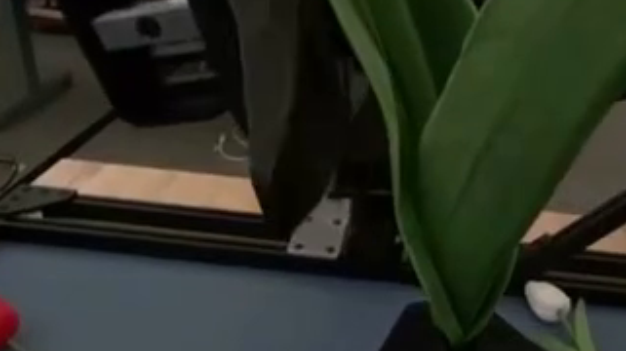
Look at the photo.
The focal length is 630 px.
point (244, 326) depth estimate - 54.8 centimetres
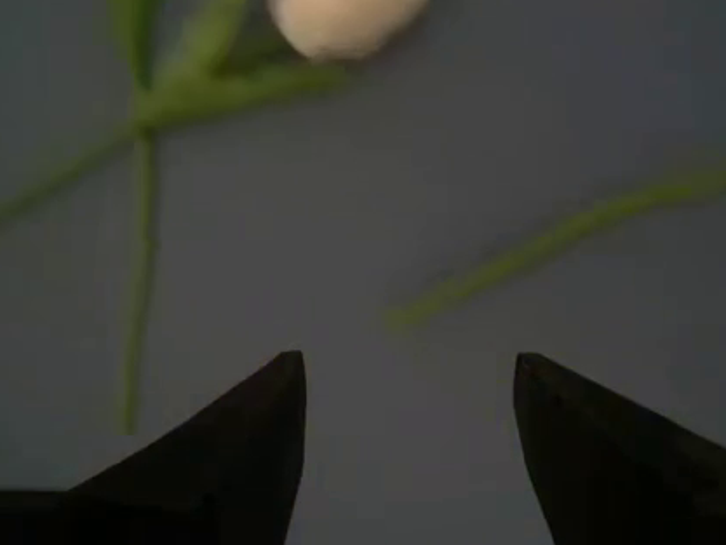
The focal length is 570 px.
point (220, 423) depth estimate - 7.3 centimetres
